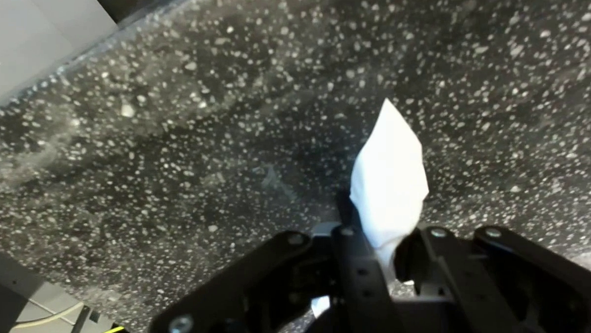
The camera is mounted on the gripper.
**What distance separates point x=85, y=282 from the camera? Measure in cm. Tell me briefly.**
Close to 20.6 cm.

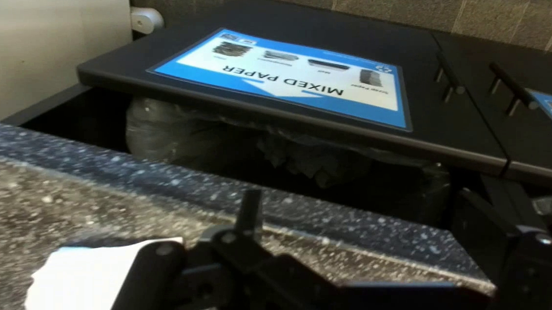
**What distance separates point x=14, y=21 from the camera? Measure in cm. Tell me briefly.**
Close to 69.6 cm.

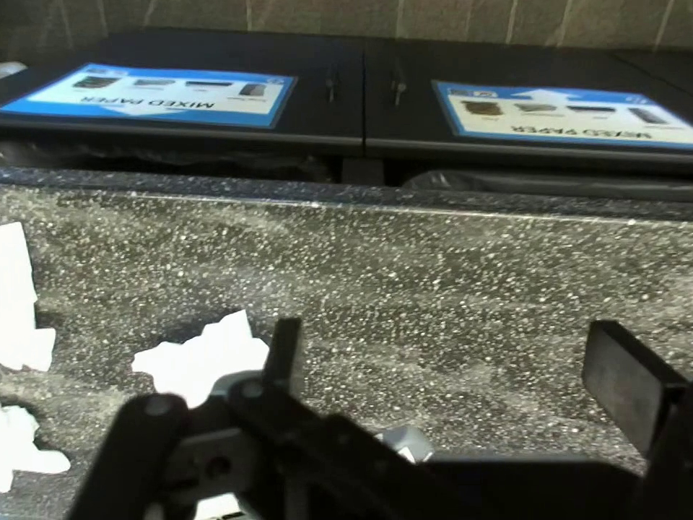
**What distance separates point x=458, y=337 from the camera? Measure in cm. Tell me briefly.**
Close to 41.9 cm.

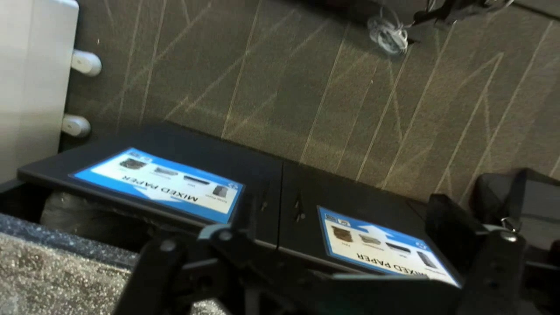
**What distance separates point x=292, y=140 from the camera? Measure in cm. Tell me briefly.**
Close to 116.9 cm.

